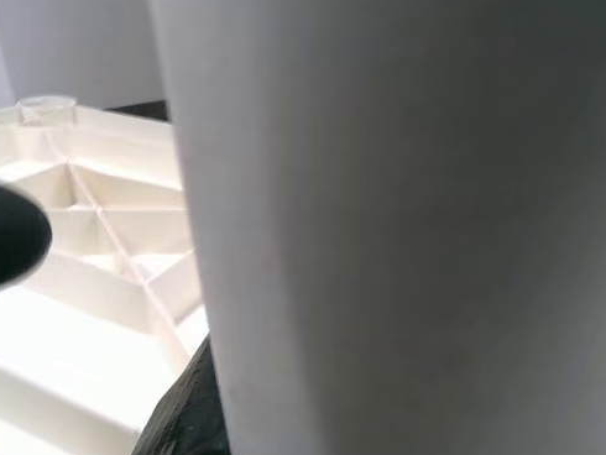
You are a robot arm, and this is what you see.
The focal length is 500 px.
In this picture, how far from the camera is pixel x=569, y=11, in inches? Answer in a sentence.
Seen from the camera, pixel x=569, y=11 lies at a depth of 1.4 in.
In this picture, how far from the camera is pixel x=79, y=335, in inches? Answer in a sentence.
Seen from the camera, pixel x=79, y=335 lies at a depth of 8.4 in.
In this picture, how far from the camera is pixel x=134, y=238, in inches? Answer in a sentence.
Seen from the camera, pixel x=134, y=238 lies at a depth of 10.8 in.
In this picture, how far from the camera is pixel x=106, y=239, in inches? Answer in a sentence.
Seen from the camera, pixel x=106, y=239 lies at a depth of 10.7 in.
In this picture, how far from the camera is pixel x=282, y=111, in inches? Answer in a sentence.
Seen from the camera, pixel x=282, y=111 lies at a depth of 1.8 in.
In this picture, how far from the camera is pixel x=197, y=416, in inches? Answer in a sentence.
Seen from the camera, pixel x=197, y=416 lies at a depth of 2.5 in.
